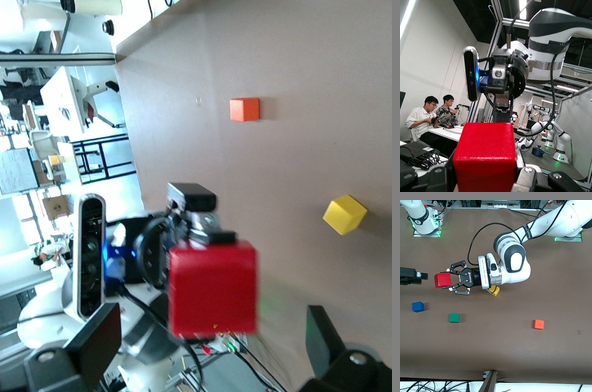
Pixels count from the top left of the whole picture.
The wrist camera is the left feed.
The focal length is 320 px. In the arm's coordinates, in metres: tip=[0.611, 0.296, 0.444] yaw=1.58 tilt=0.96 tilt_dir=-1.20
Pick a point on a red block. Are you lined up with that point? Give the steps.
Red block: at (213, 287)
Going straight down, the gripper lands at: (234, 302)
Offset right in the image ≈ -0.010 m
Offset up in the image ≈ 0.008 m
Image right, in the arm's axes = (cos(yaw), sin(yaw)) = (cos(1.58), sin(1.58)) = (-0.009, 1.000)
Image up, in the arm's axes = (-sin(yaw), cos(yaw)) = (-1.000, -0.009)
Move = offset right × image right + offset up × image up = -0.010 × (-0.009, 1.000) + 0.008 × (-1.000, -0.009) = (-0.008, -0.010) m
Target = tip + move = (0.611, 0.296) + (-0.008, -0.010) = (0.603, 0.286) m
Length of the move = √((-0.008)² + (-0.010)²) = 0.013 m
Lined up (within 0.02 m)? 0.013 < 0.02, so yes
